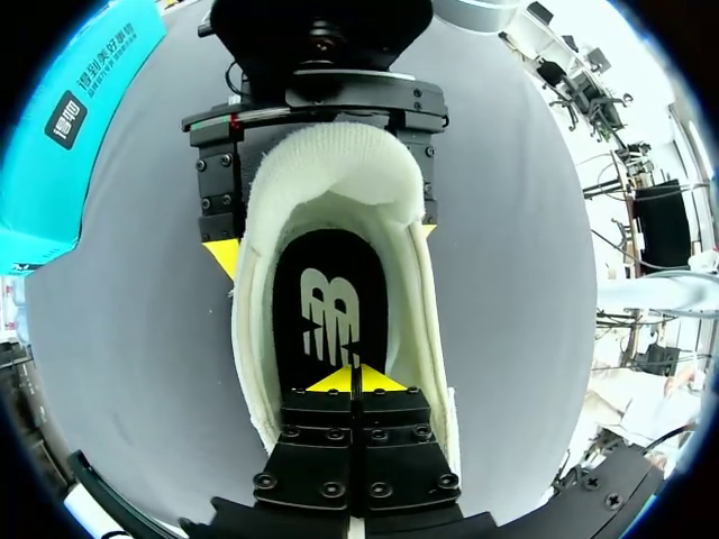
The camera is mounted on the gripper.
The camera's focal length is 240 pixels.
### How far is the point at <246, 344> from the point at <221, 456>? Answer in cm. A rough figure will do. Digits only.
17

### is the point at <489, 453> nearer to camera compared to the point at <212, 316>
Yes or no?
no

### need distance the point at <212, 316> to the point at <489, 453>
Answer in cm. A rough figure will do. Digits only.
31

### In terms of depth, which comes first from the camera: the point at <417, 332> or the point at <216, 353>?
point at <417, 332>

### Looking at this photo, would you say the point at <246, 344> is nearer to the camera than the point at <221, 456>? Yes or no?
yes

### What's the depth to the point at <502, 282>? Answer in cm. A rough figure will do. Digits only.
19

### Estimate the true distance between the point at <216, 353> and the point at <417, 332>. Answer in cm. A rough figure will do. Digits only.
14

